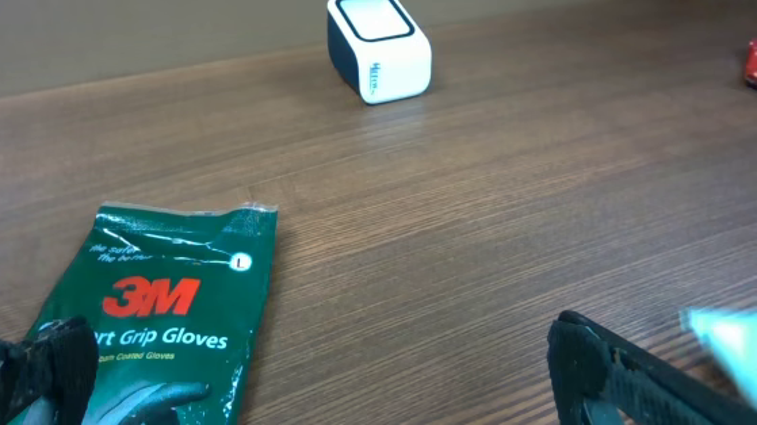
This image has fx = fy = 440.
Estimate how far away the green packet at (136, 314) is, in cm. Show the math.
Physical size ≈ 13.5 cm
Edges: (39, 314), (260, 314)
Apparent size = 260 - 39 = 221 px
Depth = focal length × physical size / apparent size = 440 × 13.5 / 221 = 26.9 cm
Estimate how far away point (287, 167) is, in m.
0.398
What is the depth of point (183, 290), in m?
0.272
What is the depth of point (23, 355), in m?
0.073
